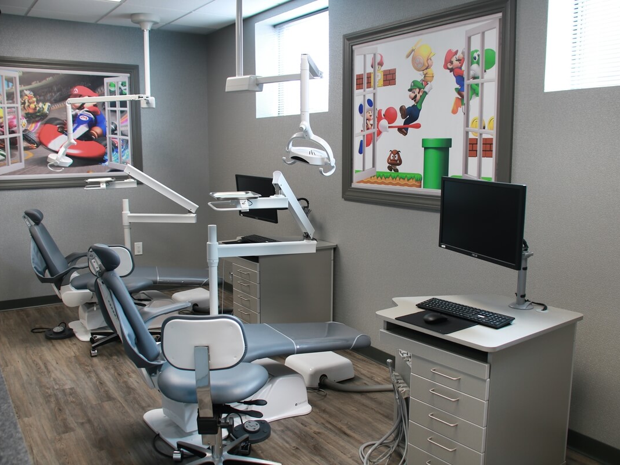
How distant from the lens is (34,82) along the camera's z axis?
493cm

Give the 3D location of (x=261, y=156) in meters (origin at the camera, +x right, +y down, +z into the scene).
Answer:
(-0.42, -0.65, 4.96)

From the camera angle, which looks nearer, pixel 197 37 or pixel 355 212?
pixel 355 212

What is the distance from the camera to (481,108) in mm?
2948

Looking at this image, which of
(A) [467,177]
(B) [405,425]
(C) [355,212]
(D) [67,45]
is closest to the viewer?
(B) [405,425]

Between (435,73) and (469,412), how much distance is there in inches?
74.1

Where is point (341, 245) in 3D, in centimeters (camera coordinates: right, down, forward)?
(22, 9, 404)

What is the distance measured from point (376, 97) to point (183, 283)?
6.50 feet

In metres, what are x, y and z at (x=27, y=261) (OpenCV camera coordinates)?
(-2.44, 0.25, 5.05)

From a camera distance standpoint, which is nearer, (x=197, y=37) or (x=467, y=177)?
(x=467, y=177)

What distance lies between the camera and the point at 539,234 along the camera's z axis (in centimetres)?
270

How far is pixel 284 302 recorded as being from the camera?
3.90 metres

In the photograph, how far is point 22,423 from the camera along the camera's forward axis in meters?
2.99

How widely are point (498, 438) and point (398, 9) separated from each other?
244 centimetres

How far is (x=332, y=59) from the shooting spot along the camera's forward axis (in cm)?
400

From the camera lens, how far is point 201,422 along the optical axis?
2.15 metres

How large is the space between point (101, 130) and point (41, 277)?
168 cm

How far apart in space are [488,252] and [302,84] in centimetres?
117

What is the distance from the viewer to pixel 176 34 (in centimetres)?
556

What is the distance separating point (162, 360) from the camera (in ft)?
8.43

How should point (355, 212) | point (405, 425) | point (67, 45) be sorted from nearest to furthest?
point (405, 425), point (355, 212), point (67, 45)

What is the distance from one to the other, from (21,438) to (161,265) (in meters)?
4.88

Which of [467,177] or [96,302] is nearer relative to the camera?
[467,177]
